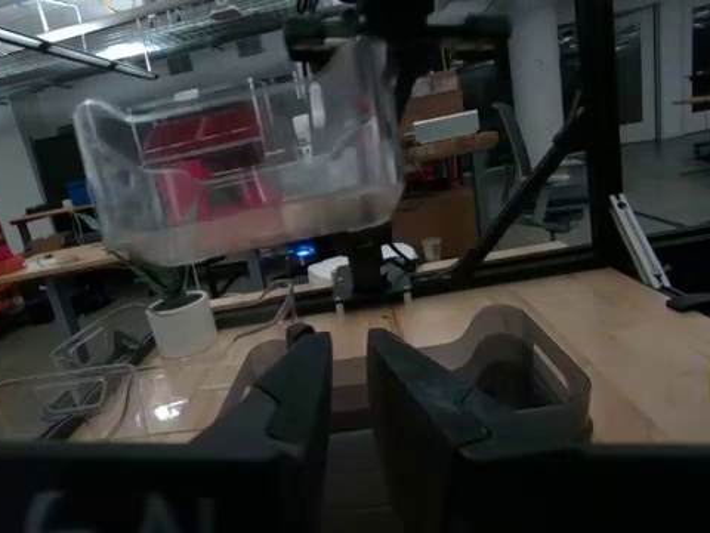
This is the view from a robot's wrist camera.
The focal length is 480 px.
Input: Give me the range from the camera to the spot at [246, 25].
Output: About 455.1 centimeters
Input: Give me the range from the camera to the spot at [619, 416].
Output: About 41.2 centimeters
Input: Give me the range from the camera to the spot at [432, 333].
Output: About 63.7 centimeters
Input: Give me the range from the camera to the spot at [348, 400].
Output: About 36.8 centimeters
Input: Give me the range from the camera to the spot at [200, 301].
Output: About 73.1 centimeters
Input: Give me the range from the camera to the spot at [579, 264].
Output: About 78.1 centimeters
